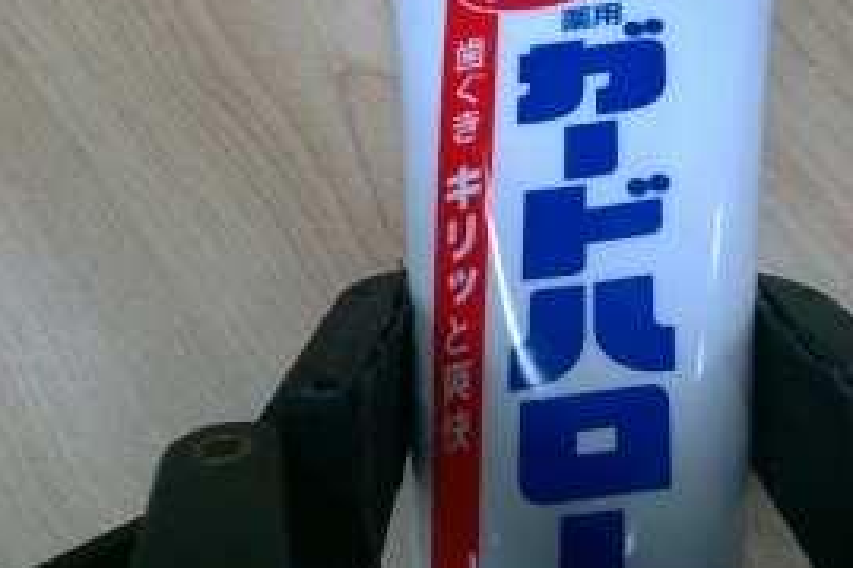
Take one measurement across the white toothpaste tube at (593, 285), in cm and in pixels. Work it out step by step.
Real size ≈ 3.9 cm
Edges: (410, 285), (756, 285)
Size in the image = 756 - 410 = 346 px
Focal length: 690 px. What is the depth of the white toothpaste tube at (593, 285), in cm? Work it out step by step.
Distance = focal length · real size / size in the image = 690 · 3.9 / 346 = 7.8 cm
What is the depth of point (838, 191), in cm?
11.0
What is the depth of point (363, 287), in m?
0.088
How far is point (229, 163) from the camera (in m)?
0.116
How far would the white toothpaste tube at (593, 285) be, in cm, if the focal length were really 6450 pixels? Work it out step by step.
Distance = focal length · real size / size in the image = 6450 · 3.9 / 346 = 72.7 cm
